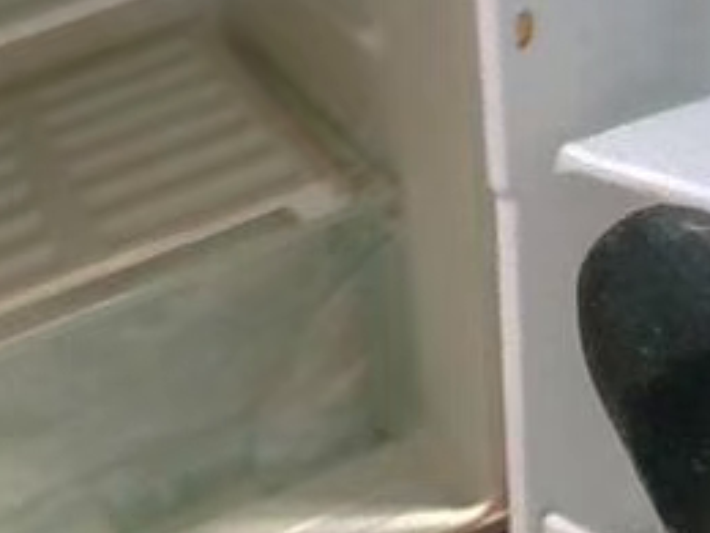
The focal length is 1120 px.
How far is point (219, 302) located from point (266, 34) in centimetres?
22.4

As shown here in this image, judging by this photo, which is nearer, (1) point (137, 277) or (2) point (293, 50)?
(1) point (137, 277)

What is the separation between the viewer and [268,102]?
740 millimetres

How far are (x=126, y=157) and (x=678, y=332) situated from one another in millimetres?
645

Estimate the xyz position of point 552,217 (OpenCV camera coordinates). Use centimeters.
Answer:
(7.8, -2.0, 45.9)

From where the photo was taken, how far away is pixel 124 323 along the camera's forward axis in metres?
0.65

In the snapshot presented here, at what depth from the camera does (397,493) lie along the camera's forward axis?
2.605ft

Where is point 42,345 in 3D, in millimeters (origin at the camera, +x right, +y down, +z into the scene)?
(-182, 46, 632)

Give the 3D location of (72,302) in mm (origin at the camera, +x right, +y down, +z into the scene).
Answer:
(-163, 20, 626)

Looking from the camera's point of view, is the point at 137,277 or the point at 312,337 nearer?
the point at 137,277

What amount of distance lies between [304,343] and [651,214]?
634 millimetres

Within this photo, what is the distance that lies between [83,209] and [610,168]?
359 mm

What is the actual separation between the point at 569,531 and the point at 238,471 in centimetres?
28.0

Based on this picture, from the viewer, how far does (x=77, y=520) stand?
735 mm

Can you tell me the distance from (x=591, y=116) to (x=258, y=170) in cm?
28.6

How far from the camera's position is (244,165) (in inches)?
27.08

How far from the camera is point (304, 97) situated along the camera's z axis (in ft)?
2.49

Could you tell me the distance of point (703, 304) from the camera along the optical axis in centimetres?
8.7

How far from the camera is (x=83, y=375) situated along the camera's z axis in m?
0.66

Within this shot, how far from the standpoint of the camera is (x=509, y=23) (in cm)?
40.2
